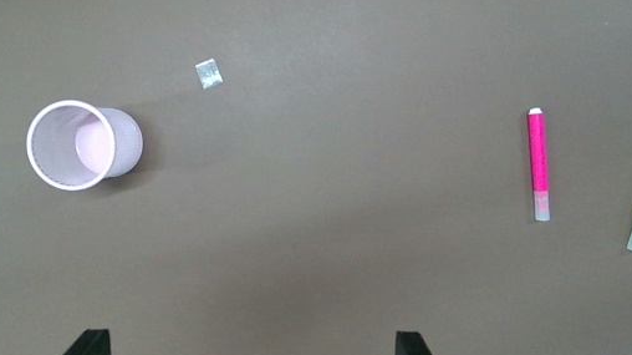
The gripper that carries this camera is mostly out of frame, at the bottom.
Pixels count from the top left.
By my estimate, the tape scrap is 56.4 cm from the camera.
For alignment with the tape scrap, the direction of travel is left.
